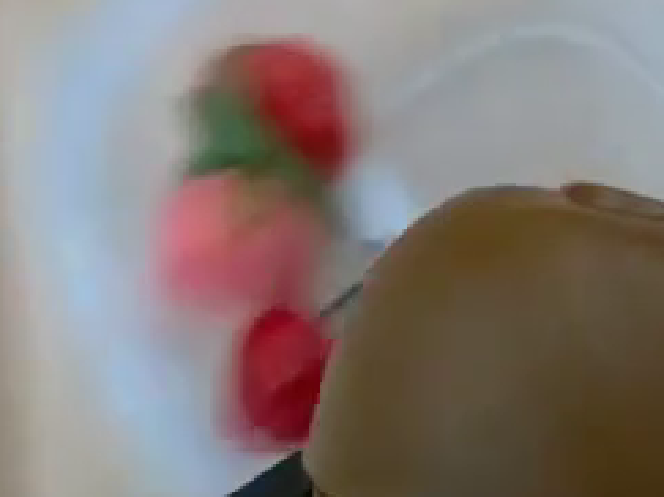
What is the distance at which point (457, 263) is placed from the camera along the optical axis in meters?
0.083

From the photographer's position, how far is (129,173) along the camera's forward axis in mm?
248

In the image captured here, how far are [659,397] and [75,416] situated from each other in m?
0.176

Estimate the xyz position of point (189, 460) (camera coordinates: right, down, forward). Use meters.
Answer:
(-0.033, 0.051, 0.213)

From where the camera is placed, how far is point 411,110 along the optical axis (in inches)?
9.93

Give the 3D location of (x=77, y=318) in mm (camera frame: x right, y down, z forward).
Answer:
(-62, 18, 232)

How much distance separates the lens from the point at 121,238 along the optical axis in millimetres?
239

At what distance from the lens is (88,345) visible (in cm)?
22.9

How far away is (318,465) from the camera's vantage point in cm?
8.7

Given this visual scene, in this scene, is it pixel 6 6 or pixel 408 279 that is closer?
pixel 408 279

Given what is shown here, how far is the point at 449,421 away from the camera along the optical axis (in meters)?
0.076

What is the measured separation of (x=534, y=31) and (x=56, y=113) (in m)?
0.137

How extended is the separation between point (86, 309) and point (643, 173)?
154 mm

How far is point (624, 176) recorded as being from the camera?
24.4 cm

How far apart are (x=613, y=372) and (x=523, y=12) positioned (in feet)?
0.698

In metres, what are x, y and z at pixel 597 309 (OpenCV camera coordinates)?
(0.023, 0.005, 0.075)

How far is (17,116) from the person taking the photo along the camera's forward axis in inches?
10.09

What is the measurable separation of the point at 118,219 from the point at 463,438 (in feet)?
0.592
